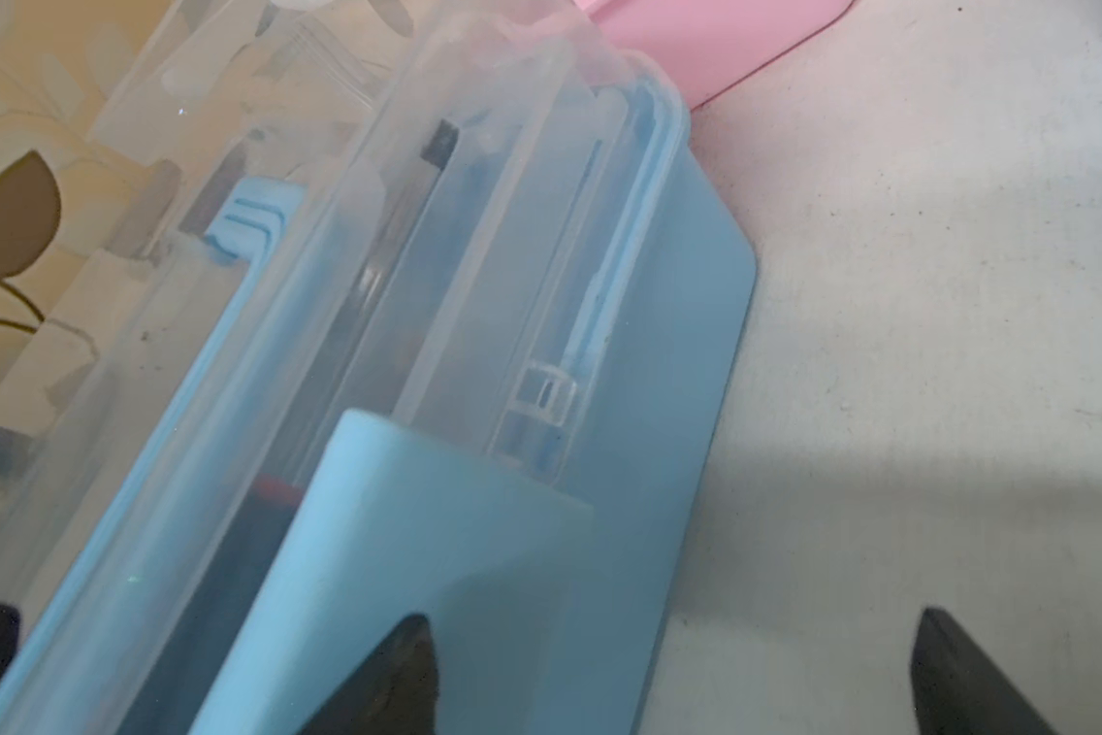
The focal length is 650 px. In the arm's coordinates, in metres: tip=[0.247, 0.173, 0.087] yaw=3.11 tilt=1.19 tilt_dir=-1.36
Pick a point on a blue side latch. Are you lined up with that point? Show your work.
Blue side latch: pixel (408, 521)
Spot straight below the gripper: (828, 723)
Gap right in the image ~ -0.023 m
Gap up in the image ~ 0.014 m
Image right, in the arm's axes = (cos(yaw), sin(yaw)) = (cos(3.11), sin(3.11)) = (-1.000, 0.032)
Image up, in the arm's axes = (-sin(yaw), cos(yaw)) = (-0.032, -1.000)
Move = gap right * image right + gap up * image up = -0.023 * (-1.000, 0.032) + 0.014 * (-0.032, -1.000) = (0.023, -0.015) m
New position = tip + move = (0.247, 0.173) + (0.023, -0.015) = (0.270, 0.158) m
Length of the move = sqrt(0.023**2 + (-0.015)**2) = 0.027 m
Lined up (within 0.02 m)? 0.027 >= 0.02, so no
